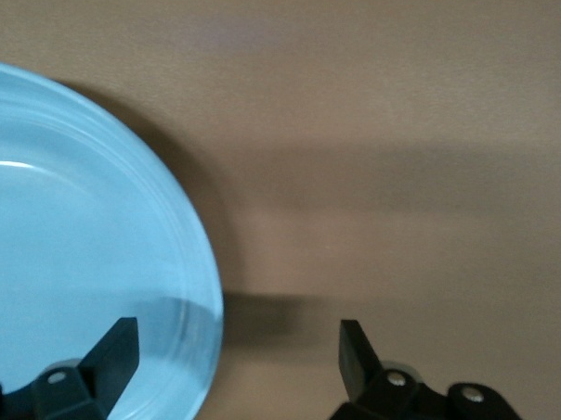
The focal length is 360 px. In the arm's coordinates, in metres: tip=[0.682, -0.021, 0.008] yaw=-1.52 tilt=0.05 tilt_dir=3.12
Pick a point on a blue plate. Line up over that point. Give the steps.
Blue plate: at (70, 281)
Going straight down, the gripper lands at: (243, 321)
Error right in the image ≈ -0.077 m
Error up in the image ≈ 0.024 m
Image right, in the arm's axes = (cos(yaw), sin(yaw)) = (cos(-1.52), sin(-1.52)) = (0.051, -0.999)
Image up, in the arm's axes = (-sin(yaw), cos(yaw)) = (0.999, 0.051)
Move = error right · image right + error up · image up = -0.077 · (0.051, -0.999) + 0.024 · (0.999, 0.051) = (0.020, 0.078) m
New position = tip + move = (0.682, -0.021) + (0.020, 0.078) = (0.702, 0.057) m
Length of the move = √(0.020² + 0.078²) = 0.081 m
Lined up before the move (within 0.02 m)? 0.081 ≥ 0.02, so no
